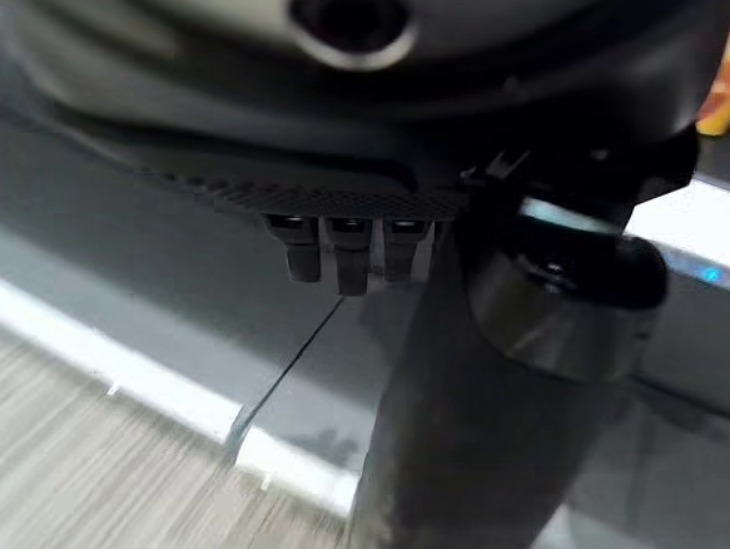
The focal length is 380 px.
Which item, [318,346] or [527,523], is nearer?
[527,523]

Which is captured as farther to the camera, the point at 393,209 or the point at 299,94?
the point at 393,209

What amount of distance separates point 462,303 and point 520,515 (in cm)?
4.2

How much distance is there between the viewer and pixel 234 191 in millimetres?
71

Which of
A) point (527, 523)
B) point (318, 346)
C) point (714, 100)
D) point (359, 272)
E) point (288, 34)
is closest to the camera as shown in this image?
point (288, 34)

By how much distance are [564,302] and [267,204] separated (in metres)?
0.058

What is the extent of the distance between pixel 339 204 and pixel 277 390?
38.4 centimetres

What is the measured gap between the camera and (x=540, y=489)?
61 mm

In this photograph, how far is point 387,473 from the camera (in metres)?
0.070

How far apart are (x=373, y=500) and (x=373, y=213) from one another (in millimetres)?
59

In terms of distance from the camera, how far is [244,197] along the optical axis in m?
0.075

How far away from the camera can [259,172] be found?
6.2cm

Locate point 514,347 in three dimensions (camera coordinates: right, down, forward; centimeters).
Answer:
(2.0, 1.0, 5.0)

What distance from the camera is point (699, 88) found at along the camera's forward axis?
0.048m

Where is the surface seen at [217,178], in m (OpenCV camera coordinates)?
(-0.024, -0.016, 0.065)

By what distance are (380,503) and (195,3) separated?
0.270 ft

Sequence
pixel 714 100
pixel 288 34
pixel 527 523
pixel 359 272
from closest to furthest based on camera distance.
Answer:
1. pixel 288 34
2. pixel 527 523
3. pixel 359 272
4. pixel 714 100

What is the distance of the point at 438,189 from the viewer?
0.202ft

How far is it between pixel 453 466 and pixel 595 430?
23 mm

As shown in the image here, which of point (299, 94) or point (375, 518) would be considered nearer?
point (299, 94)

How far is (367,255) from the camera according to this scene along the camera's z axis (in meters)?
0.150

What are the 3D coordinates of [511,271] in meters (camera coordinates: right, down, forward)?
(0.019, 0.000, 0.048)

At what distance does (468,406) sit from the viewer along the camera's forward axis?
56mm
